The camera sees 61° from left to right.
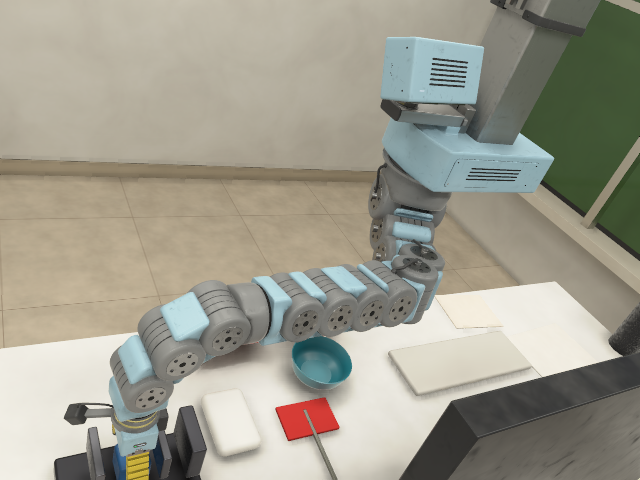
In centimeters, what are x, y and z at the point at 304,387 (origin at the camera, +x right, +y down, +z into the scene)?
(-3.5, 33.3, 121.8)

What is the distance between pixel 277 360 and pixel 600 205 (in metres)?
2.307

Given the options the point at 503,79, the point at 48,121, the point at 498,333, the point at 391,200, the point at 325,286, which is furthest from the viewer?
the point at 48,121

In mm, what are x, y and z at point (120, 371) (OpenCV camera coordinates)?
(-273, 180, 736)

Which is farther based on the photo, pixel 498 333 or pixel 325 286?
pixel 498 333

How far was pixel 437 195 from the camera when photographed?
3.540 feet

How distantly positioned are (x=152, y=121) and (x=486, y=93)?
2.301 m

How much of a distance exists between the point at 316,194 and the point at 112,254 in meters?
1.461

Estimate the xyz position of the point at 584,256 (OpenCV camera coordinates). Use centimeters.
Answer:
(148.1, 9.2, 301.9)

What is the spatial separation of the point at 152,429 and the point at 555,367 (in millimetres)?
1188

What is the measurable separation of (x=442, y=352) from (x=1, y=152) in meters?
2.423

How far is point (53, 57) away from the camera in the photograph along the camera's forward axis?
8.328 feet

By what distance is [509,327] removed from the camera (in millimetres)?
1642

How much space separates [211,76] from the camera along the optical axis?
293.4 cm

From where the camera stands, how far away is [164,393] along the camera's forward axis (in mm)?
745

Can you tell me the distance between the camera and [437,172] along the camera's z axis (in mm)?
1015

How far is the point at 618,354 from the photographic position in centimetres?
169.8

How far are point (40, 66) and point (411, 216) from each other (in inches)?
86.62

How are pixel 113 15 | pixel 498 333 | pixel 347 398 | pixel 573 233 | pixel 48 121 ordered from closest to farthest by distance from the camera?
pixel 347 398
pixel 498 333
pixel 113 15
pixel 48 121
pixel 573 233

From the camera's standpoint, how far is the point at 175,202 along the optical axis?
9.913 ft

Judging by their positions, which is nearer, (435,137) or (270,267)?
(435,137)

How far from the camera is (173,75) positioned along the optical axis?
2840 mm

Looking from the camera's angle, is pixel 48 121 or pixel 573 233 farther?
pixel 573 233
